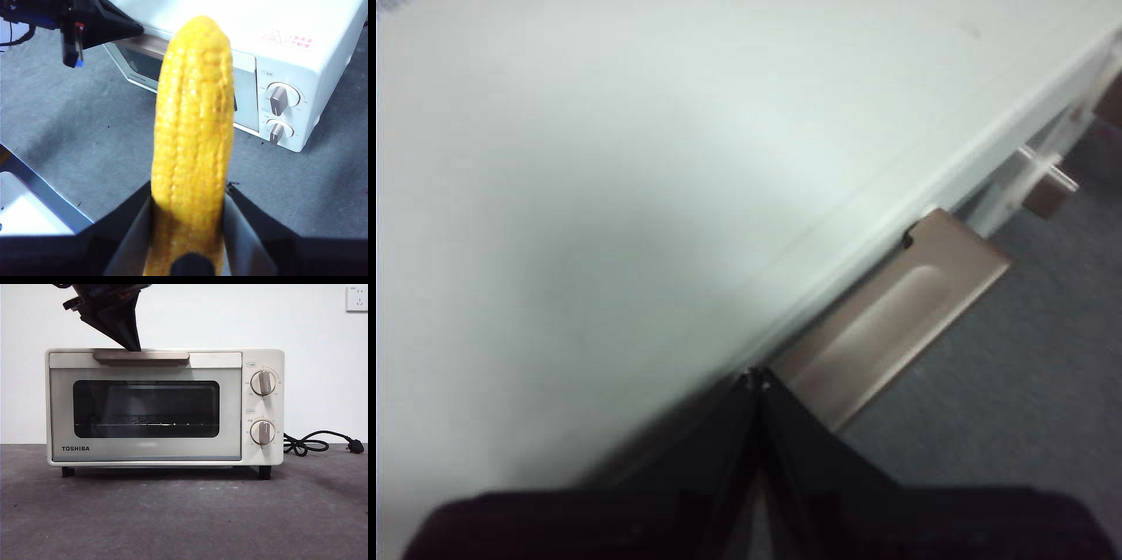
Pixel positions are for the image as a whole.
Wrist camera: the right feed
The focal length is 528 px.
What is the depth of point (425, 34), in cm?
17.5
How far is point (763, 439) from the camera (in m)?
0.11
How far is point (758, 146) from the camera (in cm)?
14.5
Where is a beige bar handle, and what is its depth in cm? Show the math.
Location: (888, 321)
Opposite edges: (862, 287), (923, 349)
Apparent span = √((923 - 862)² + (349 - 287)²) = 87 px
Actual span ≈ 2.1 cm
Distance from the camera = focal length · actual span / apparent span = 528 · 2.1 / 87 = 12.7 cm
